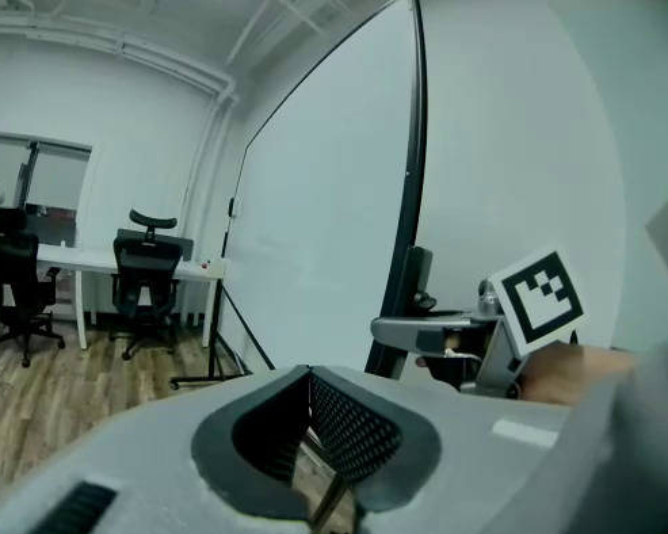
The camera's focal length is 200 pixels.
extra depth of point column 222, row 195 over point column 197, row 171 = 0.29 m.
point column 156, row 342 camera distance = 1.47 m.
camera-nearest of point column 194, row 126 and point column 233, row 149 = Point column 194, row 126.
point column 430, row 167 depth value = 0.77 m.
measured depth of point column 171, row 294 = 1.46 m.
